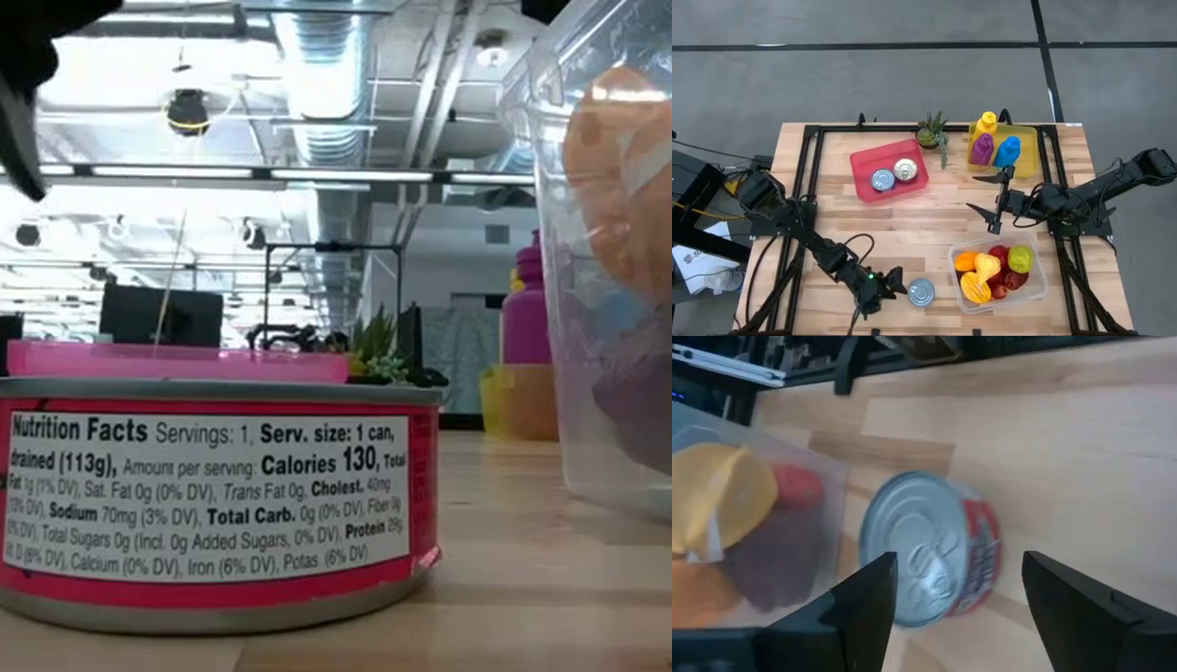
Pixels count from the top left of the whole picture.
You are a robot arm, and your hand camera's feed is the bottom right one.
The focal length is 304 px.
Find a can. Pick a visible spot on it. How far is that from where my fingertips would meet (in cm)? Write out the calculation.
Where the fingertips would meet: at (966, 560), depth ≈ 11.0 cm
Can: at (931, 550), depth ≈ 16.2 cm
Ahead = object depth − fingertip depth = 16.2 − 11.0 = 5.2 cm
Right of the fingertips ≈ -1.3 cm
Down from the fingertips ≈ 0.4 cm
Total distance = √(ahead² + right² + down²) = √(5.2² + (-1.3)² + 0.4²) = 5.4 cm
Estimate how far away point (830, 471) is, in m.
0.267
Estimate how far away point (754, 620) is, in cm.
22.6
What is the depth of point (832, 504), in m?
0.268
